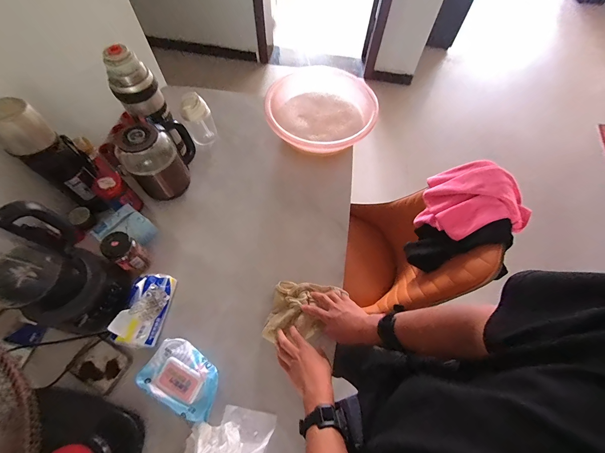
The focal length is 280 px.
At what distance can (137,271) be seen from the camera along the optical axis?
2.424 ft

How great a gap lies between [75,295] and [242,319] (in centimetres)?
36.0

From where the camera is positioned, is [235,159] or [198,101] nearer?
[198,101]

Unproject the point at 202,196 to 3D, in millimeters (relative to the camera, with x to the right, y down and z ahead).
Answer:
(-310, -93, 866)

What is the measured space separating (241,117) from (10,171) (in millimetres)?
633

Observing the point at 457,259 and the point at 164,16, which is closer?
the point at 457,259

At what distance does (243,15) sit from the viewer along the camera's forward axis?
6.395 feet

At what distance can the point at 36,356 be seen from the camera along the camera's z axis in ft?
2.269

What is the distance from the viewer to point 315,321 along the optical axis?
65.8 centimetres

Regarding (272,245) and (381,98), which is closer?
(272,245)

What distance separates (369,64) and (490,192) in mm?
1983

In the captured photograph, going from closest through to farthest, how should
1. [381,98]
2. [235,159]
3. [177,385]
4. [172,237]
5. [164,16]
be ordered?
[177,385], [172,237], [235,159], [164,16], [381,98]

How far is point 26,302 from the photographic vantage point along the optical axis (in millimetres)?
527

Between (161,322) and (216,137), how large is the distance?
626 mm

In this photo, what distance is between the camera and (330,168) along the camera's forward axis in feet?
2.783

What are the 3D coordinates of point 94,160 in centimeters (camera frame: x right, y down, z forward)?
(-56.6, -17.9, 76.1)

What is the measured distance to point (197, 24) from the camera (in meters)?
2.023

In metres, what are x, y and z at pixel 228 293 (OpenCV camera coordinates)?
(-0.201, 0.184, 0.765)

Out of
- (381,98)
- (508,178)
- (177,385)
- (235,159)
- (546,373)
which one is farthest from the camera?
(381,98)

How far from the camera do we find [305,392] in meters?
0.539

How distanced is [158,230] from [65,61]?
0.913m

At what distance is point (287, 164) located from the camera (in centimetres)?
87.5

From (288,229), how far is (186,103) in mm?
482
